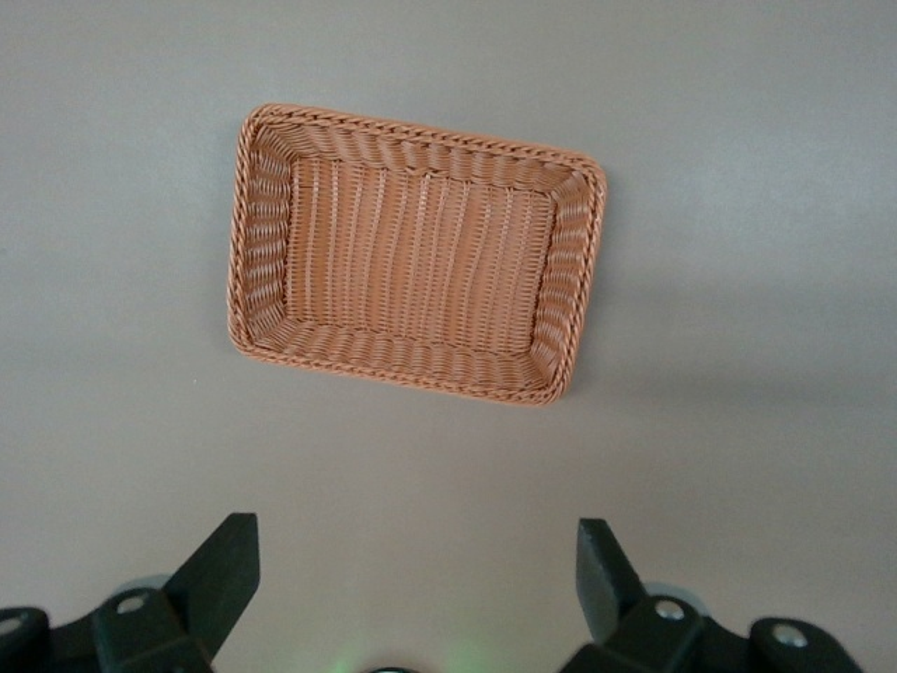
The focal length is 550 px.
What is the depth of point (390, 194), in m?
0.56
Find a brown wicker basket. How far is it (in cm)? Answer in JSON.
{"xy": [407, 253], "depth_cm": 57.0}
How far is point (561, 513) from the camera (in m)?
0.63
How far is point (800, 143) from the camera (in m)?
0.54
